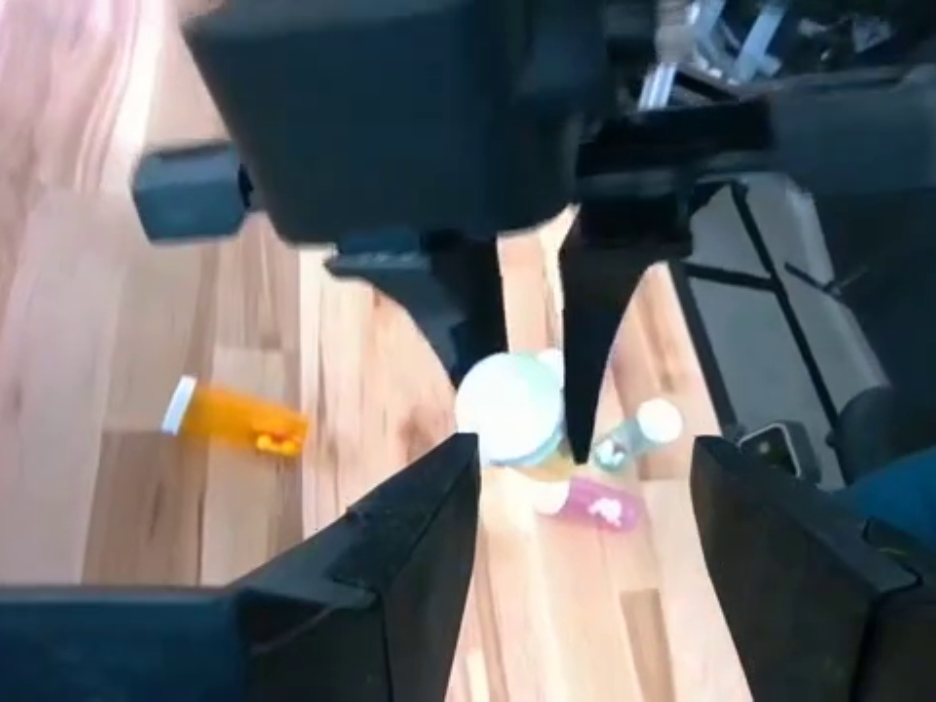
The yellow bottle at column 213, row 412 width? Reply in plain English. The yellow bottle at column 213, row 412 is approximately 1.0 in in width.
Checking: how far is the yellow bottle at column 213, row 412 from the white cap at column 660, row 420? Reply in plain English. The actual distance between the yellow bottle at column 213, row 412 and the white cap at column 660, row 420 is close to 9.5 in.
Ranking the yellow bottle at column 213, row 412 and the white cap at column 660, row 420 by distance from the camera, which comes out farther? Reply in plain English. Of the yellow bottle at column 213, row 412 and the white cap at column 660, row 420, the camera is farther from the white cap.
